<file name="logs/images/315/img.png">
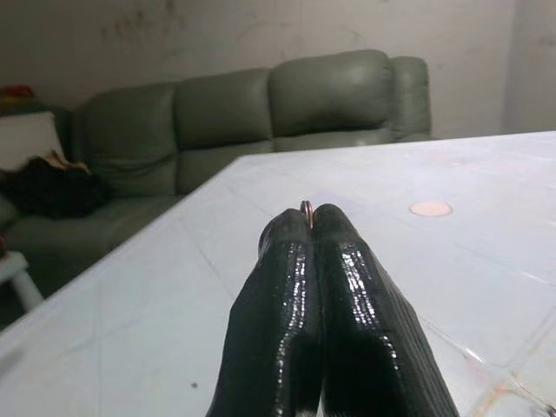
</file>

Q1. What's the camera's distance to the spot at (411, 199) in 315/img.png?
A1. Estimated at 44.2 centimetres.

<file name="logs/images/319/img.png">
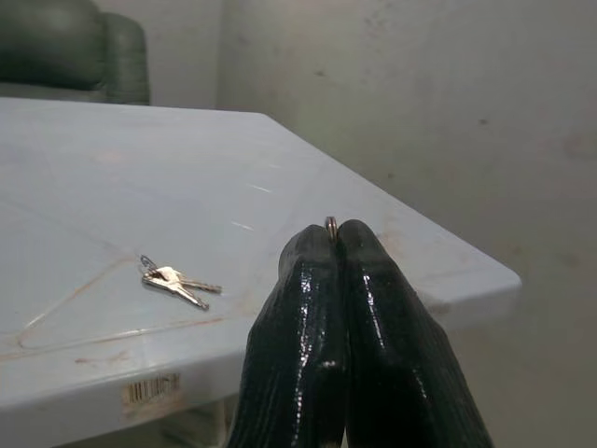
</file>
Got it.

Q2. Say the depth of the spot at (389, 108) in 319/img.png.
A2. About 87.3 centimetres.

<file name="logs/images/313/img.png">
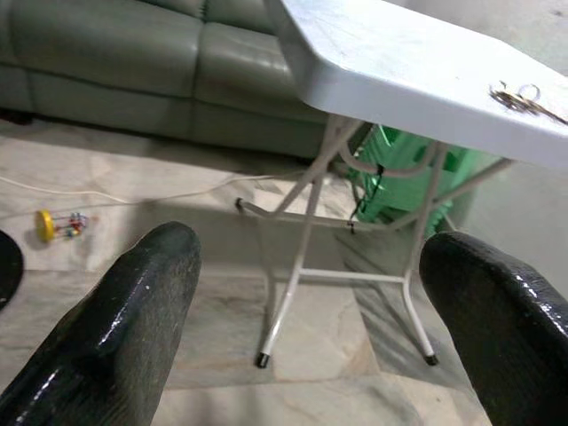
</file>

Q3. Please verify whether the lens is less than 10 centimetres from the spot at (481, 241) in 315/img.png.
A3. no

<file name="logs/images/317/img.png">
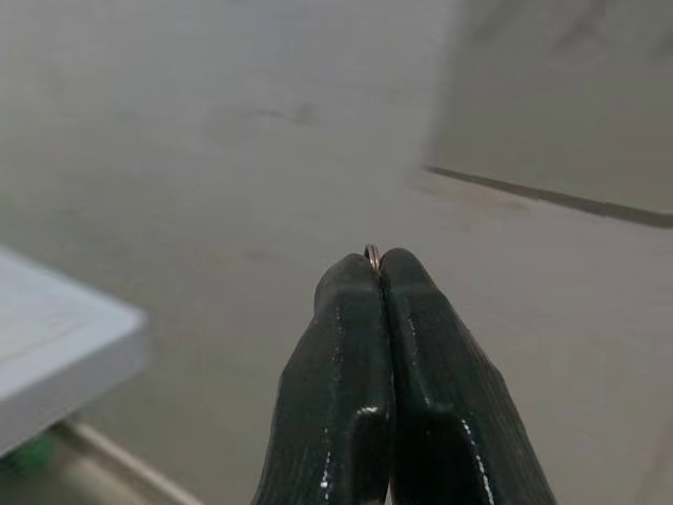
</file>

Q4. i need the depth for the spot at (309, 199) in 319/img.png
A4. Roughly 49.4 centimetres.

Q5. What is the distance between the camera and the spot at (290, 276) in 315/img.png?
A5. Depth: 6.3 centimetres.

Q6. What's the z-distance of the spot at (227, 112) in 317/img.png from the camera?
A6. 50.6 centimetres, roughly.

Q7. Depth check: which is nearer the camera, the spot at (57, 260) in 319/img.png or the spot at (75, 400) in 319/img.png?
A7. The spot at (75, 400) in 319/img.png is closer to the camera.

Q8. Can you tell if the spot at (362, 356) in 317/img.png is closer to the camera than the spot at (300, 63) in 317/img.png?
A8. yes

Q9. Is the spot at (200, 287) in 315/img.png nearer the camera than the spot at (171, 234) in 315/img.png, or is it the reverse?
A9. The spot at (200, 287) in 315/img.png, by the look of it.

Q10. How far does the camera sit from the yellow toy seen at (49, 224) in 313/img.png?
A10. Around 87.4 centimetres.

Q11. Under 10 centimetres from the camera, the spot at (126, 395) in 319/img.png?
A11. no

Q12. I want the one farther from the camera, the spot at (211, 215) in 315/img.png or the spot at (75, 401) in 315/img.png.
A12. The spot at (211, 215) in 315/img.png lies farther out.

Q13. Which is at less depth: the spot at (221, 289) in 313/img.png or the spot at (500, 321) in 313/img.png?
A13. The nearer one is the spot at (500, 321) in 313/img.png.

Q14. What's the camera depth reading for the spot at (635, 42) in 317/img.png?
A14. It's about 29.0 centimetres away.

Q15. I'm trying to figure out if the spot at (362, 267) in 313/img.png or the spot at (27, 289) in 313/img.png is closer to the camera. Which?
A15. That would be the spot at (27, 289) in 313/img.png.

